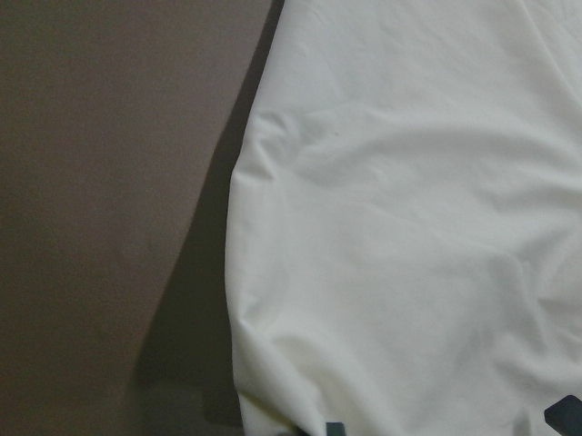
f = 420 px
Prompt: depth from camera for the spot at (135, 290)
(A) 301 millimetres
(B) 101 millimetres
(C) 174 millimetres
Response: C

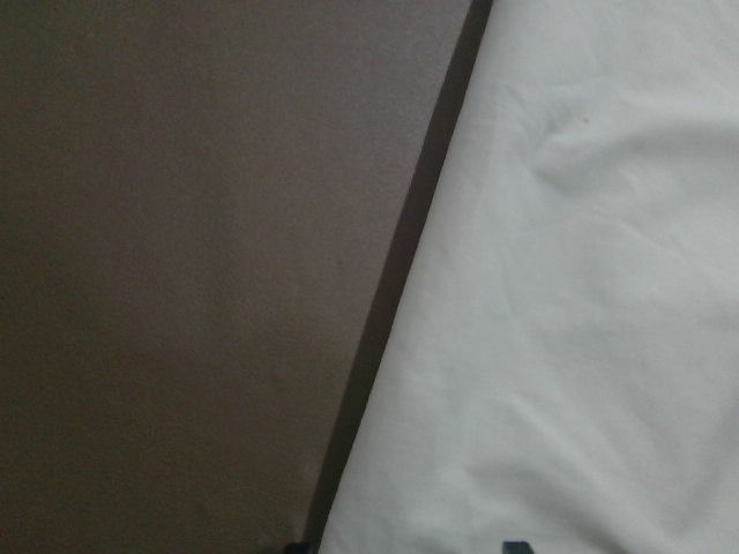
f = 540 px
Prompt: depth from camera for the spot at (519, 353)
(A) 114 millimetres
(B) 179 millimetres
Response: B

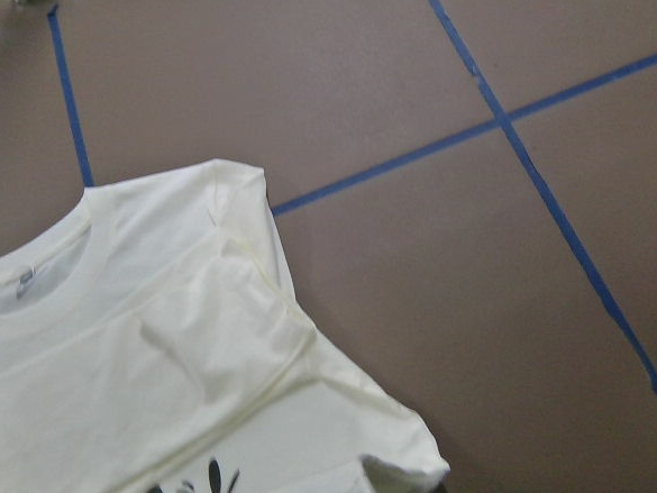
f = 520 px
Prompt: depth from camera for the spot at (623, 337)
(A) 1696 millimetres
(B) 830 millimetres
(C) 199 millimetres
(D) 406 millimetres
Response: D

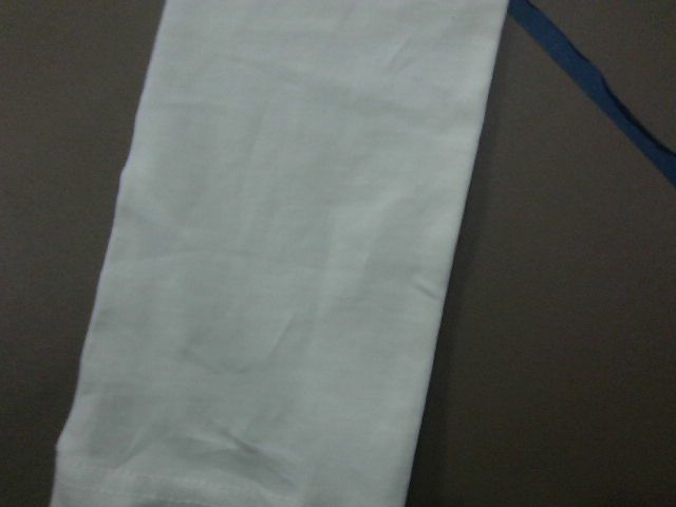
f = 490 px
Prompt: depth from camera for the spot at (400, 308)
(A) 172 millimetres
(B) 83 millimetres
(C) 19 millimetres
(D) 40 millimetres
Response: A

